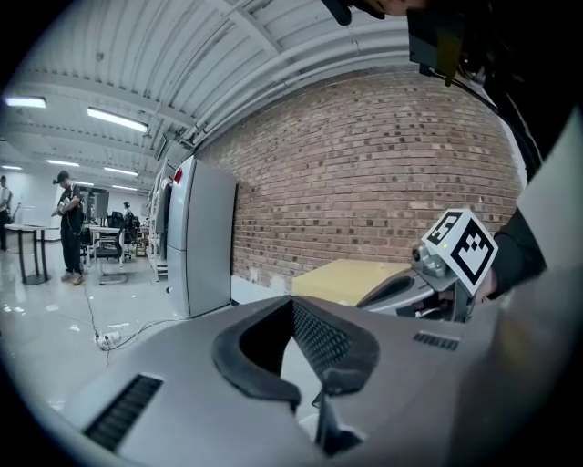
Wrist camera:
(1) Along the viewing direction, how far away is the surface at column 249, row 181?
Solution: It's about 146.2cm away.
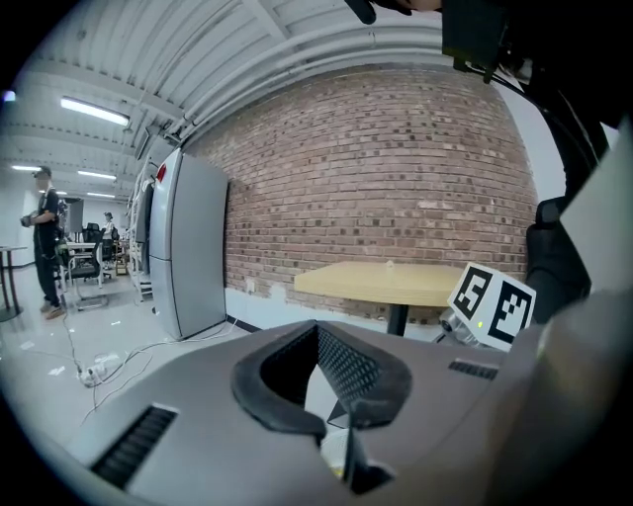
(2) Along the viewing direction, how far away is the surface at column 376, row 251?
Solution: It's about 89.4cm away.
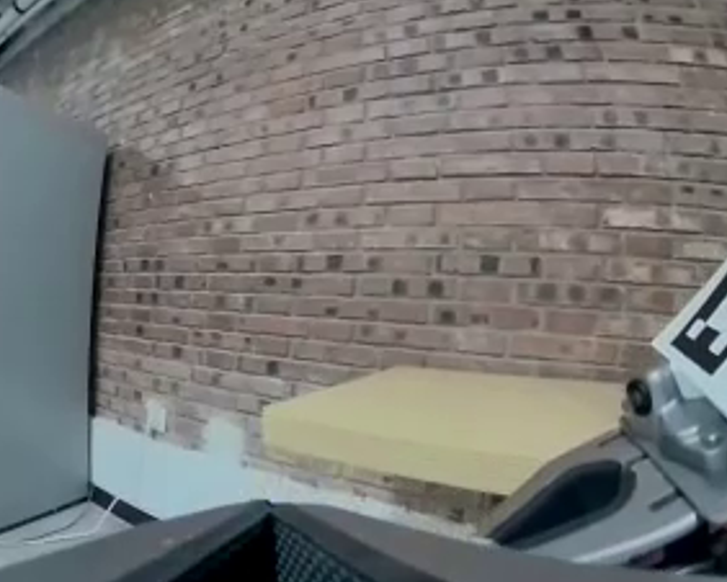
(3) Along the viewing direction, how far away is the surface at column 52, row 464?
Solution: It's about 104.2cm away.
